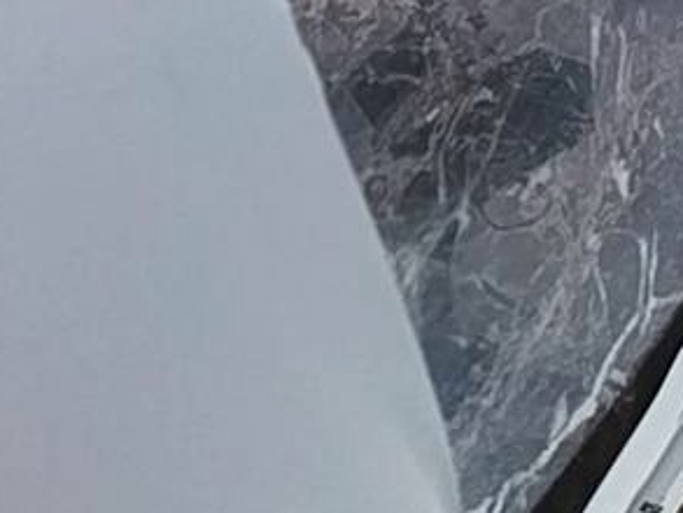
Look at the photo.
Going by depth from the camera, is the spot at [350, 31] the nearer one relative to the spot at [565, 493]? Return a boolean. true
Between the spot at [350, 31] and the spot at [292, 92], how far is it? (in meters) 0.021 meters
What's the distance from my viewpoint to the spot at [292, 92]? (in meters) 0.144 meters
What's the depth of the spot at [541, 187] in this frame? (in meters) 0.203 meters
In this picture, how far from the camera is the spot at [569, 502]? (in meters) 0.228 meters
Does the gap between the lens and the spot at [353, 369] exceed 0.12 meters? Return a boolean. true
